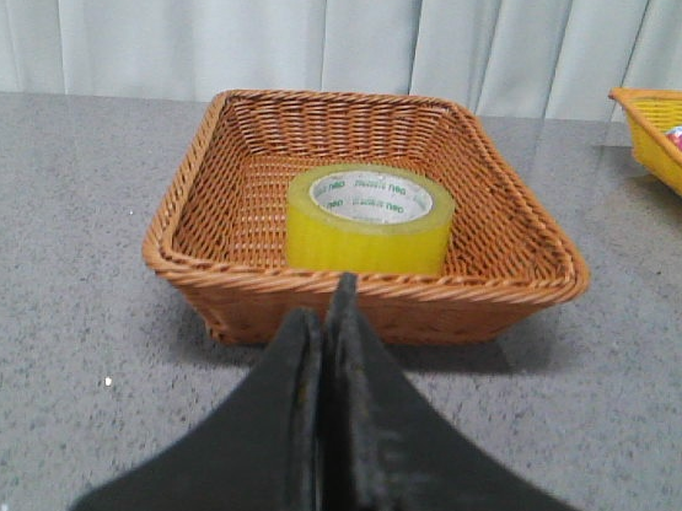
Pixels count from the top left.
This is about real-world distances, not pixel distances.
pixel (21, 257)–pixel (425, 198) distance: 0.28 metres.
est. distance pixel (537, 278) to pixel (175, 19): 0.55 metres.
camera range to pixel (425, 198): 0.40 metres.
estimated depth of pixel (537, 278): 0.35 metres.
